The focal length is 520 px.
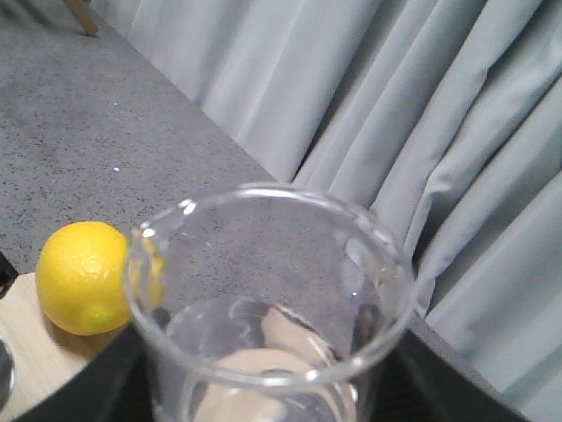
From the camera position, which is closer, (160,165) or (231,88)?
(160,165)

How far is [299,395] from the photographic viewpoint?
0.268 feet

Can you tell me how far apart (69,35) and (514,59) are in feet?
1.93

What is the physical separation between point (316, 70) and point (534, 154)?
0.855ft

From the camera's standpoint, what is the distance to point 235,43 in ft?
2.37

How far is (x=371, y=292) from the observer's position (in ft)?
0.32

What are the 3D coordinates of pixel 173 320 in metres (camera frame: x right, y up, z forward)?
(-0.022, -0.022, 0.105)

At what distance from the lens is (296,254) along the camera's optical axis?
10.8cm

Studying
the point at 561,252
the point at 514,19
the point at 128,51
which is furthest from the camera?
the point at 128,51

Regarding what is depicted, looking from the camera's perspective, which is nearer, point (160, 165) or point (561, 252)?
point (561, 252)

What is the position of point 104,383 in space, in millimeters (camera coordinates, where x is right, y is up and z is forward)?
(-28, -27, 82)

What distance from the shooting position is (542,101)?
1.548 ft

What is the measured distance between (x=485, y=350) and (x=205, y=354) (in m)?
0.53

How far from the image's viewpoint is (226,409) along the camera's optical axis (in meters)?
0.08

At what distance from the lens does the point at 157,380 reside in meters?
0.09

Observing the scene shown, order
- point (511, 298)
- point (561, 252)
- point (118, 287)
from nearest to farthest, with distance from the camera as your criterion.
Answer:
point (118, 287), point (561, 252), point (511, 298)

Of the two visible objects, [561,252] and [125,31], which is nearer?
[561,252]

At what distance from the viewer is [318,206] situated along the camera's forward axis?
4.02 inches

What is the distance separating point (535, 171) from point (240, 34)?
0.42 metres

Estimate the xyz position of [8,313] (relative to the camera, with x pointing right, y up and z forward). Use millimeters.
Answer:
(-173, -65, 327)

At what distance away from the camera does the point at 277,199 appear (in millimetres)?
103

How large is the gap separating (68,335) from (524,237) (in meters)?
0.41

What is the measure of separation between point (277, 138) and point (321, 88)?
9.0 centimetres
